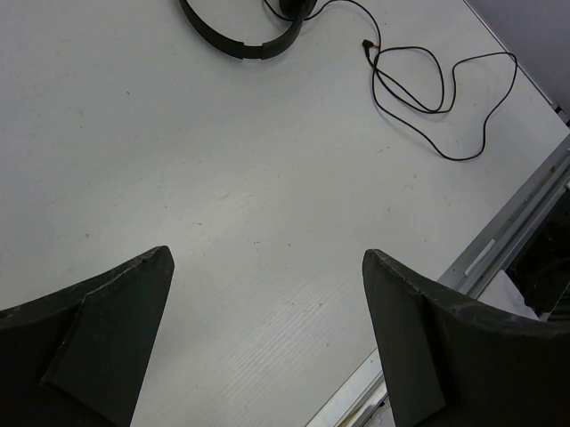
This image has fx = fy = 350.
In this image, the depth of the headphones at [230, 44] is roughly 37.6 centimetres.
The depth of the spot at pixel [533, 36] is 58.4 centimetres.
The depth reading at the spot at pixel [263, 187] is 35.9 centimetres.
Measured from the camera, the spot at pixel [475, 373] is 6.5 centimetres away.
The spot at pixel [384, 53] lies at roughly 47.4 centimetres from the camera.
